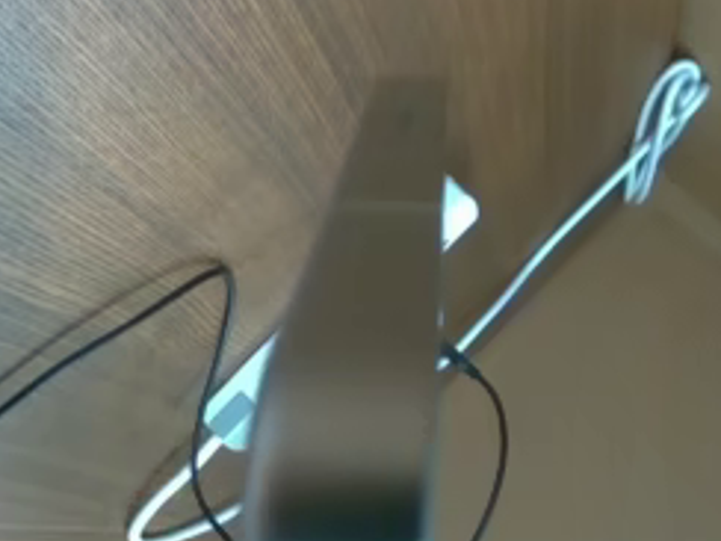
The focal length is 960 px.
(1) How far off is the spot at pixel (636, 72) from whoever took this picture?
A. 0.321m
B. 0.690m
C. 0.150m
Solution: B
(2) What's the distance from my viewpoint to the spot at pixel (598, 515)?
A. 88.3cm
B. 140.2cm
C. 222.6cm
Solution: A
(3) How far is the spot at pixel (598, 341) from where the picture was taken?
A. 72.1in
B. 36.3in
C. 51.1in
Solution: B
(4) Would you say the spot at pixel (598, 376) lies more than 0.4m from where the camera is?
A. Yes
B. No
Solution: A
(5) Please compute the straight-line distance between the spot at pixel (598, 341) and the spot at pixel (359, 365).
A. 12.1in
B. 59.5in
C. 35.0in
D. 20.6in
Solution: C
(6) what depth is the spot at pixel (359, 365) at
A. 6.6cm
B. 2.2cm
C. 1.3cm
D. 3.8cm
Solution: A
